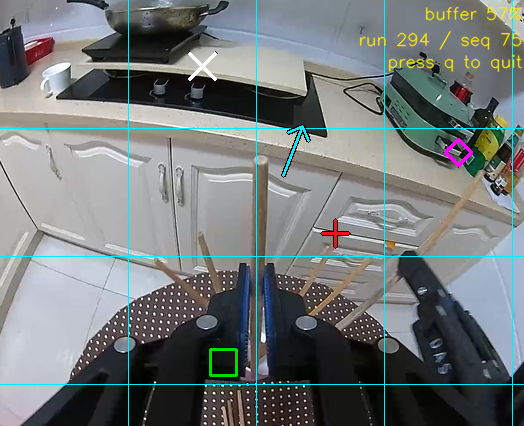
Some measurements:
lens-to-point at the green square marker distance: 2.6 inches
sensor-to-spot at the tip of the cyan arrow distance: 23.3 inches
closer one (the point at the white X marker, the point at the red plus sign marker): the point at the white X marker
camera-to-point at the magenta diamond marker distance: 22.8 inches
